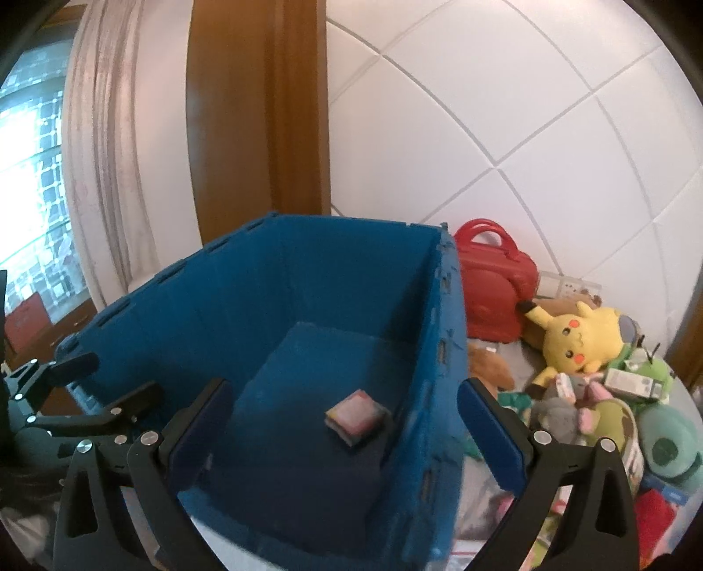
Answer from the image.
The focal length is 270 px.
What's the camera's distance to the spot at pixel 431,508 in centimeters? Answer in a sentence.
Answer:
From the lens, the spot at pixel 431,508 is about 9.9 cm away.
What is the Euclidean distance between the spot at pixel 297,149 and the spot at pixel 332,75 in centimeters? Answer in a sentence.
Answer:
The distance of the spot at pixel 297,149 from the spot at pixel 332,75 is about 25.1 cm.
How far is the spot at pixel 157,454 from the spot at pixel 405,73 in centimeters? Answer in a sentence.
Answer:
Going straight from the spot at pixel 157,454 to the spot at pixel 405,73 covers 78.2 cm.
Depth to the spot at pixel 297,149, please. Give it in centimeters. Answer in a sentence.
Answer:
The photo places the spot at pixel 297,149 at a depth of 57.2 cm.
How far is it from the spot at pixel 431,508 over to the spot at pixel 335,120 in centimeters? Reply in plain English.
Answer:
Straight-line distance, the spot at pixel 431,508 to the spot at pixel 335,120: 77.3 cm.
